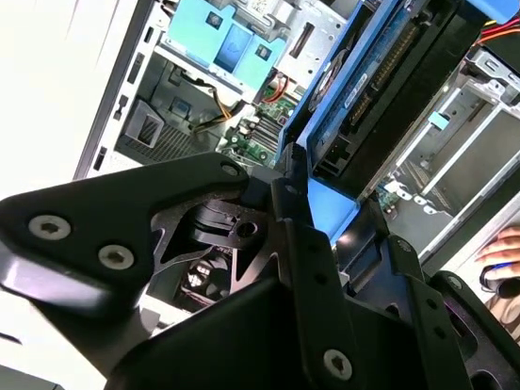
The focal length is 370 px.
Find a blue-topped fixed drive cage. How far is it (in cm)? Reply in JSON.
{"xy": [225, 43], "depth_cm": 29.3}
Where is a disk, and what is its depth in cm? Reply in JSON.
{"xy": [377, 86], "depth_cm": 13.3}
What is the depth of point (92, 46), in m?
0.447
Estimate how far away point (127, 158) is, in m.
0.347
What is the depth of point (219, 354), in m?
0.065
